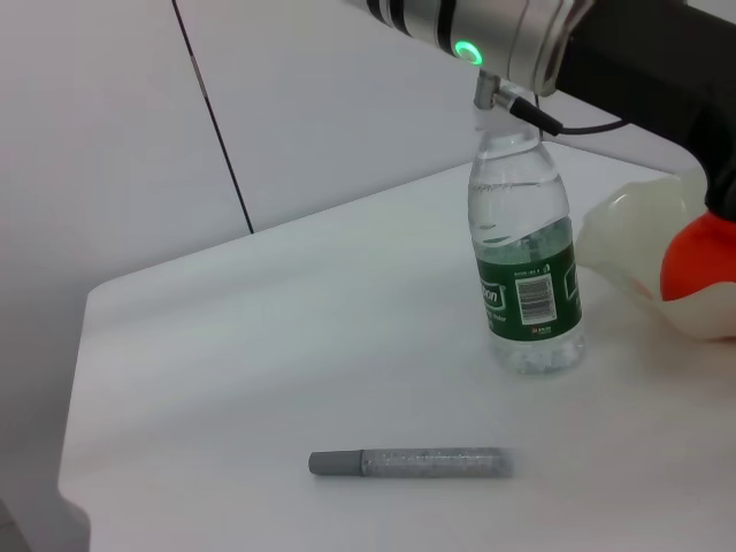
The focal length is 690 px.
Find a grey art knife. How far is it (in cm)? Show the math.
Location: (413, 461)
Edge pixels: (308, 465), (511, 462)
Span in the image = sqrt((511 - 308)^2 + (465 - 462)^2) = 203 px
Physical span: about 11.4 cm
Distance = focal length * physical span / span in the image = 690 * 11.4 / 203 = 38.7 cm
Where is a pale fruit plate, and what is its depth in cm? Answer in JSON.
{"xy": [626, 237], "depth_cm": 52.0}
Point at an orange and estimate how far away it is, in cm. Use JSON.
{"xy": [700, 277], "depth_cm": 42.6}
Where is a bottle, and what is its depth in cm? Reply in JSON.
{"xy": [523, 277], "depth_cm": 40.9}
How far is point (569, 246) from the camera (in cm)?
41.4
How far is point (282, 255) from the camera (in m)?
0.75
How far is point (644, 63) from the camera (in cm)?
30.3
